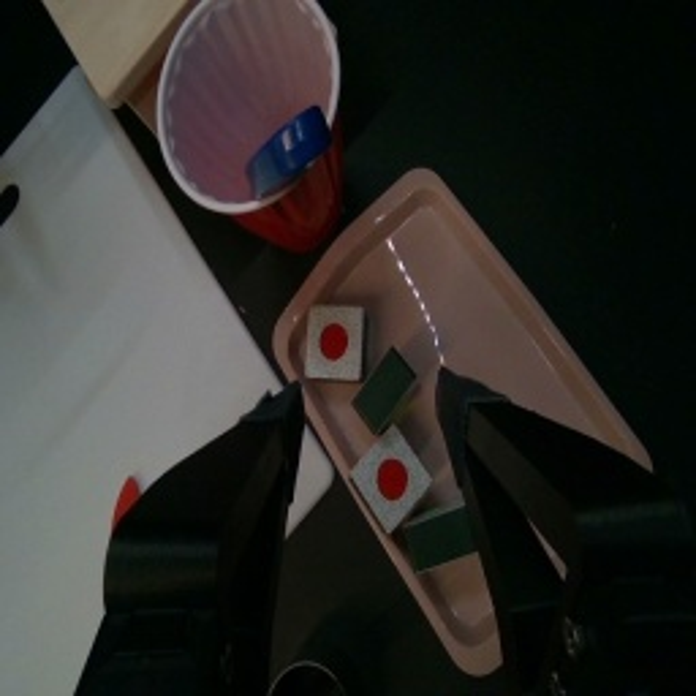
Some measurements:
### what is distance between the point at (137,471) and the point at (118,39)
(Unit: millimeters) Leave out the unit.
229

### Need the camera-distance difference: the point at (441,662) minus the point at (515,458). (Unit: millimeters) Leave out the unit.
165

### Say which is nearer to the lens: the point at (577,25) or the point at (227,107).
point at (227,107)

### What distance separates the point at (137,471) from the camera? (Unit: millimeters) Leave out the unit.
307

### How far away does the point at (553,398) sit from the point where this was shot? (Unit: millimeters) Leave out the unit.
264

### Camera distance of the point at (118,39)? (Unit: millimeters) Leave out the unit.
293

